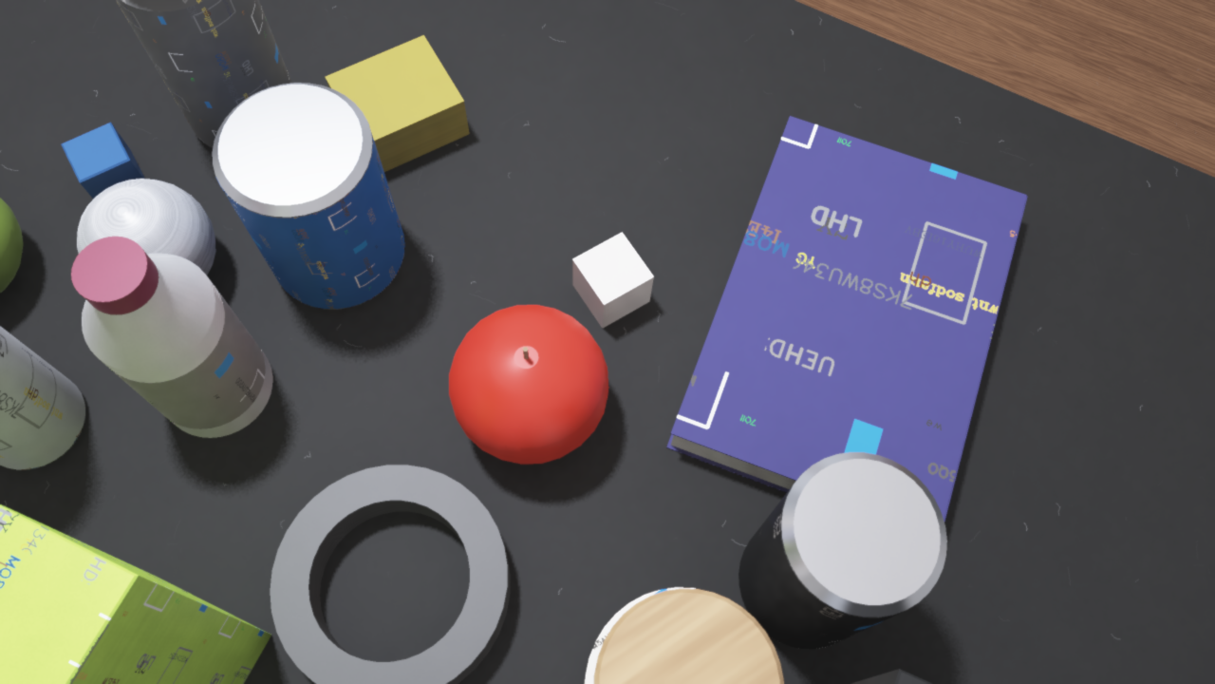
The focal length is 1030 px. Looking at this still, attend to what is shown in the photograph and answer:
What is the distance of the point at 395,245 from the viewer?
0.552 m

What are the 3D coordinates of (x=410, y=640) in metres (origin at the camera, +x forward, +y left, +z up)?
(0.499, 0.096, -0.145)

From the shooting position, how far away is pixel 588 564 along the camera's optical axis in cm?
51.6

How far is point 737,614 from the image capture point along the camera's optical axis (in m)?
0.408

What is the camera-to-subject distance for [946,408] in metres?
0.527

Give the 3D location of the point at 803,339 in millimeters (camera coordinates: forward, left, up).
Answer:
(540, -103, 1)

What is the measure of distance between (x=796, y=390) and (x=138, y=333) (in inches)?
12.30

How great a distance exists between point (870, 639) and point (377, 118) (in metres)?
0.382

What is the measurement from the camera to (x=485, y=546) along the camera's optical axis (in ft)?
1.620

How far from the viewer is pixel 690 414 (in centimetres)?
52.2

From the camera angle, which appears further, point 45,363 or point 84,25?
point 84,25

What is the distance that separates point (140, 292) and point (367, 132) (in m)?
0.128

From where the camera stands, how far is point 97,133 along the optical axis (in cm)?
57.0

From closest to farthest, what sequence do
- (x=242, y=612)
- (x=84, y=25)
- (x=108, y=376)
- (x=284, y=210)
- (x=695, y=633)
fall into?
(x=695, y=633) < (x=284, y=210) < (x=242, y=612) < (x=108, y=376) < (x=84, y=25)

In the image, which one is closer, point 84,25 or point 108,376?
point 108,376

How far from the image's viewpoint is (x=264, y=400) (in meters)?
0.539

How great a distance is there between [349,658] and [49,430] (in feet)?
0.619
